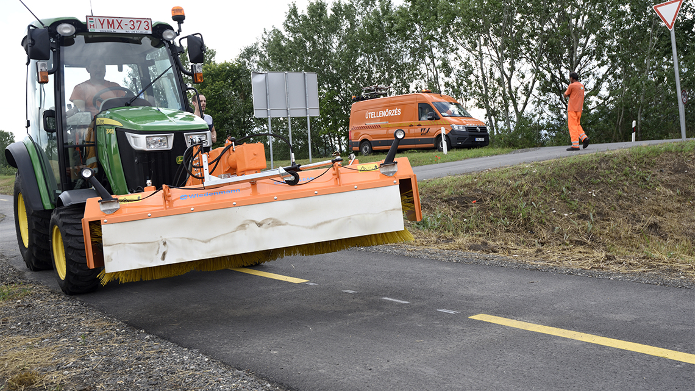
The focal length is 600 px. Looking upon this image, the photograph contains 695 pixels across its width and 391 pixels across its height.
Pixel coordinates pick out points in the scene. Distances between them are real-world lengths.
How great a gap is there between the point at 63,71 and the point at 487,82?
30145mm

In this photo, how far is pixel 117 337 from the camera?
4.33 meters

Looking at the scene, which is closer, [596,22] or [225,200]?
[225,200]

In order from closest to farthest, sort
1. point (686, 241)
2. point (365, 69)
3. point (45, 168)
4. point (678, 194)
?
point (45, 168) < point (686, 241) < point (678, 194) < point (365, 69)

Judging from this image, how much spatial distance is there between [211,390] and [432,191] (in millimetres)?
7197

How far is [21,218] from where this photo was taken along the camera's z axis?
7906mm

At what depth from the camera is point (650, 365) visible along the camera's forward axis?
134 inches

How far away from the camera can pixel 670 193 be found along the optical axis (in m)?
9.30

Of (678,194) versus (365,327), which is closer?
(365,327)

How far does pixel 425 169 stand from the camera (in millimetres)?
15500

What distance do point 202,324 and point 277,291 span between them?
3.52ft

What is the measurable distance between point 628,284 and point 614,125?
27.0 m

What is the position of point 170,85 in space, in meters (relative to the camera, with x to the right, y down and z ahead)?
(-1.97, -1.22, 6.65)

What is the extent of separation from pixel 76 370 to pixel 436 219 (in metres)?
6.11

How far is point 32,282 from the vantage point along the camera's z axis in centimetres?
654

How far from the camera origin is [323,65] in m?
49.8

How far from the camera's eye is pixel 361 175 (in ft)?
16.4

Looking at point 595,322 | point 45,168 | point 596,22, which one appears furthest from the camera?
point 596,22

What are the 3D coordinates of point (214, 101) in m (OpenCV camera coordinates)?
(-12.20, -8.60, 54.69)

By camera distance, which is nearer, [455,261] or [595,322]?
[595,322]

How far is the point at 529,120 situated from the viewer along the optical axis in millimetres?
29266

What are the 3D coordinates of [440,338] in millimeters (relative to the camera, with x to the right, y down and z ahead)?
(626, 960, 4020)

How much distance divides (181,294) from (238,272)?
96 cm
